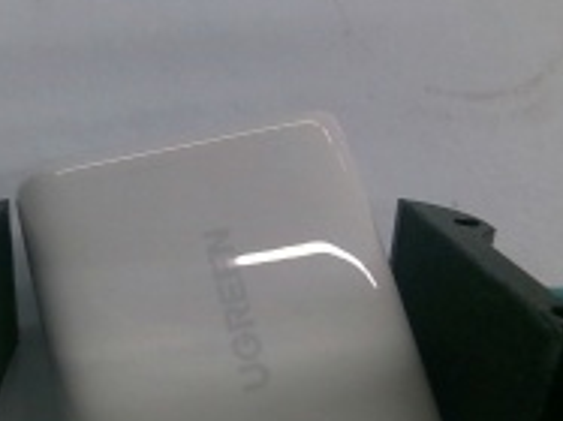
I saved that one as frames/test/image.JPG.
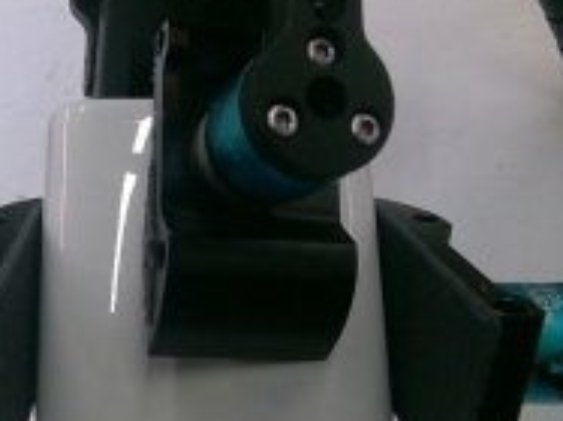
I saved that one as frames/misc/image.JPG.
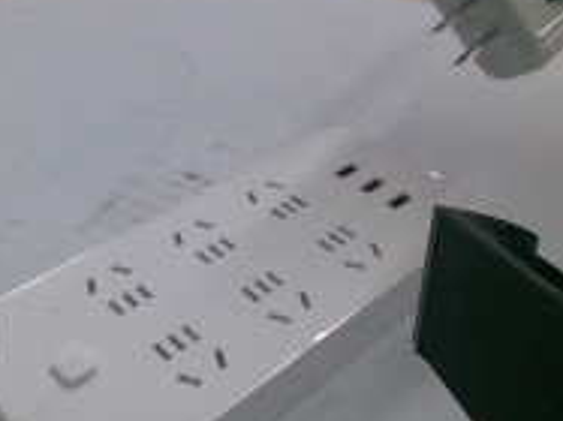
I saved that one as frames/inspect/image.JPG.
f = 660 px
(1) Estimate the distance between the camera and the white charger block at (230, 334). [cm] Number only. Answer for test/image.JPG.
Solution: 8.0
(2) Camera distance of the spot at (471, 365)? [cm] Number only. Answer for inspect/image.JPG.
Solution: 10.1
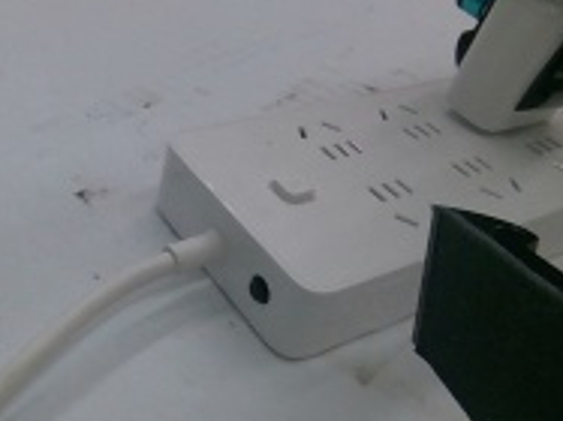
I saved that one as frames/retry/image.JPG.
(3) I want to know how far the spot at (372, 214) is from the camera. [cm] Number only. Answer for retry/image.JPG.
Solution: 22.0
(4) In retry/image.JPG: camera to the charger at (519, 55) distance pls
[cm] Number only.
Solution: 26.6
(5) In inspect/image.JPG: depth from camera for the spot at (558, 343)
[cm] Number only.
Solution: 8.4
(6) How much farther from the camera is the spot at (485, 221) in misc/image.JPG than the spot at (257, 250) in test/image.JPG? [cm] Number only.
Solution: 16.8
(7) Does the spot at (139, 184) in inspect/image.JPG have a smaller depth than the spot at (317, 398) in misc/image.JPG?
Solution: No
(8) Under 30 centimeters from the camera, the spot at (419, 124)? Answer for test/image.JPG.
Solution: Yes
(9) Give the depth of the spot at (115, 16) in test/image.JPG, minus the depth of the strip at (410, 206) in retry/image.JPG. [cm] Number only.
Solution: -10.9
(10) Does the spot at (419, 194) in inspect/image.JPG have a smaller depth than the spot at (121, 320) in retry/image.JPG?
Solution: No
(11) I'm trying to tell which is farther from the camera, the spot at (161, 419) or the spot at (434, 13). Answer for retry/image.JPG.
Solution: spot at (434, 13)
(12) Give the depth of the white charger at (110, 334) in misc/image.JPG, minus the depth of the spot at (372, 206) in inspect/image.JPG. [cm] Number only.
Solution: -20.3
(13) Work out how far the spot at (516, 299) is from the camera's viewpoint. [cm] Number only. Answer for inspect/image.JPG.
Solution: 9.1
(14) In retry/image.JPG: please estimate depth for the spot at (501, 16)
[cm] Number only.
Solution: 26.8
